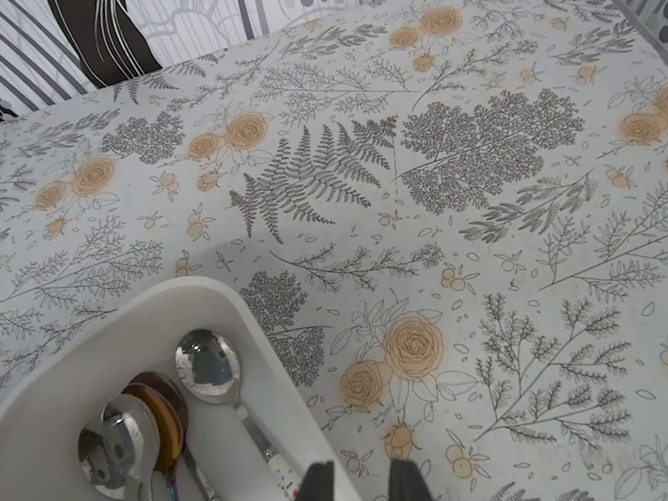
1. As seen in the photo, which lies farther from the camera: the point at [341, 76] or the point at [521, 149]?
point at [341, 76]
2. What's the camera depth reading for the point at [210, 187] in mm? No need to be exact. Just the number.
369
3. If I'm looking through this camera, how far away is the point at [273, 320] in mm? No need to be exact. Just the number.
305
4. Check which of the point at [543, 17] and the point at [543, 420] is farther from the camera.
point at [543, 17]
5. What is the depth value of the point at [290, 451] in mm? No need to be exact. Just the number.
261
